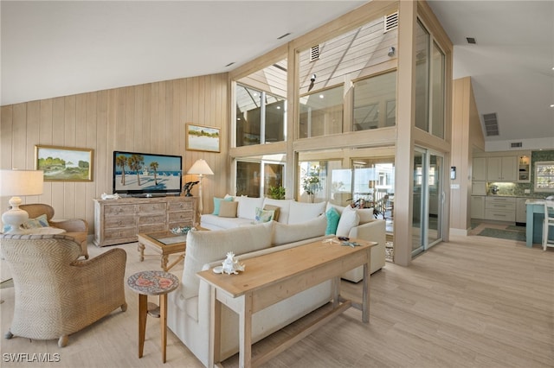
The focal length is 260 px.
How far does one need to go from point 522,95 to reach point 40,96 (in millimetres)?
10304

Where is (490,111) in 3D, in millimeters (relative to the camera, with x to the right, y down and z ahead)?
(6176, -2092, 7500)

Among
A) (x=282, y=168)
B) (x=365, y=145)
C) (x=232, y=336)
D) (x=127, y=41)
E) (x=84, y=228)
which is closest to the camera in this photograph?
(x=232, y=336)

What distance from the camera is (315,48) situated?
551cm

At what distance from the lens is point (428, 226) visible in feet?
16.6

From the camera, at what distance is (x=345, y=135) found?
4.83 meters

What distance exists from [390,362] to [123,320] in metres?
2.29

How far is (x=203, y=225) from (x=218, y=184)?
5.47 feet

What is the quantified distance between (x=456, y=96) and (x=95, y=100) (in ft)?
27.1

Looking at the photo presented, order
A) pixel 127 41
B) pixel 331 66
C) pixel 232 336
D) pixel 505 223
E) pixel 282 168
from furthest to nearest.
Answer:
pixel 505 223 > pixel 282 168 > pixel 331 66 > pixel 127 41 > pixel 232 336

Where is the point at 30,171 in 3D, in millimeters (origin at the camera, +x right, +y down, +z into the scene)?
(-2783, -142, 2928)

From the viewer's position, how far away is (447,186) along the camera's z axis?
221 inches

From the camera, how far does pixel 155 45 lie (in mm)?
3572

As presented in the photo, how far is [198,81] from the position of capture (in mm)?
6723

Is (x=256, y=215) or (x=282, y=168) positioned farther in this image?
(x=282, y=168)

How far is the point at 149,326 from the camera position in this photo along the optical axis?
89.9 inches

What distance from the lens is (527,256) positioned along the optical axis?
4656 mm

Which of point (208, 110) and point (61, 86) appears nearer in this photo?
point (61, 86)

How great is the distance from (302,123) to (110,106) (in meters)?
4.01

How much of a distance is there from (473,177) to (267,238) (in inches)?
382

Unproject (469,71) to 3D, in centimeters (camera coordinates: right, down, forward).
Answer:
(457, -268, 615)

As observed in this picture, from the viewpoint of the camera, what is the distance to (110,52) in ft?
10.4

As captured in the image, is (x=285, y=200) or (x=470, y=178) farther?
(x=470, y=178)
